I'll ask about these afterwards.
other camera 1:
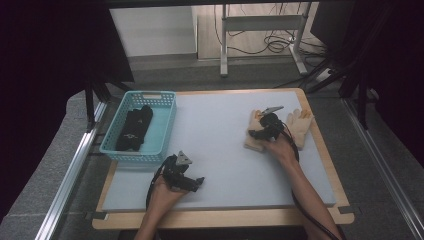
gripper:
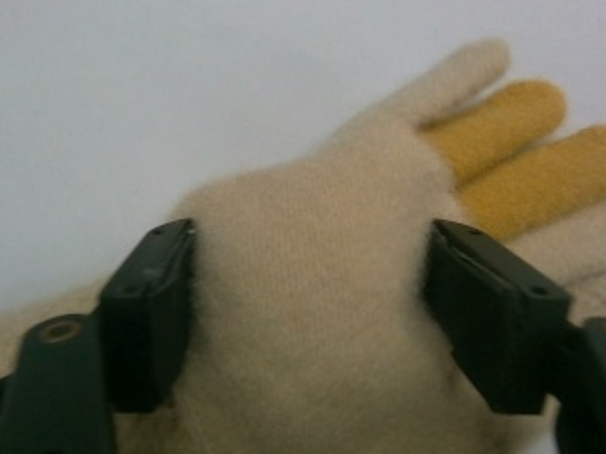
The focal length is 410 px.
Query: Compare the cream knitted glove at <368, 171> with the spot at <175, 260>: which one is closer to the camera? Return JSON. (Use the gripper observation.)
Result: {"estimate": "spot at <175, 260>"}
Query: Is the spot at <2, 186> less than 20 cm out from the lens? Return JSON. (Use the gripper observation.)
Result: {"estimate": true}
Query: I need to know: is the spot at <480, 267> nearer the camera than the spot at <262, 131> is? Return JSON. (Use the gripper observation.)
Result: {"estimate": true}
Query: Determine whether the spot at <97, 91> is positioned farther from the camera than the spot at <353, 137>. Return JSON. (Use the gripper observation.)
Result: {"estimate": true}
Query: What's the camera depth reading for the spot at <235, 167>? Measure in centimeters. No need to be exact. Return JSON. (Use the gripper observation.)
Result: {"estimate_cm": 13}
